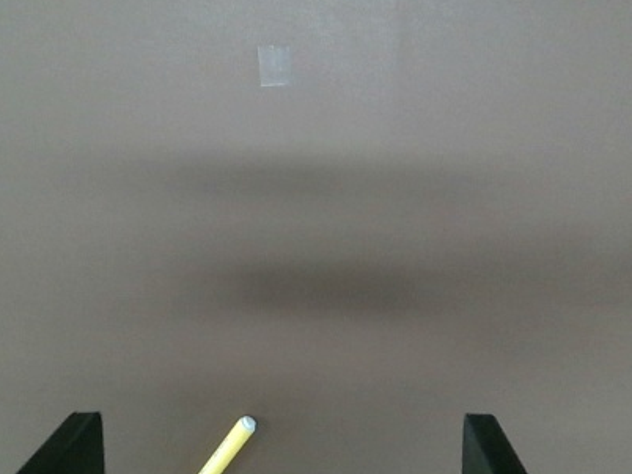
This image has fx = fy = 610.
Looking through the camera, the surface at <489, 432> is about 13.9 centimeters away.
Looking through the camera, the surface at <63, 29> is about 45.0 centimeters away.
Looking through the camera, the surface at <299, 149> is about 47.1 centimeters away.
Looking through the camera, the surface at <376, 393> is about 52.5 centimeters away.
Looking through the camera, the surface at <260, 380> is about 52.4 centimeters away.
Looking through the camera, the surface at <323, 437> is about 53.7 centimeters away.
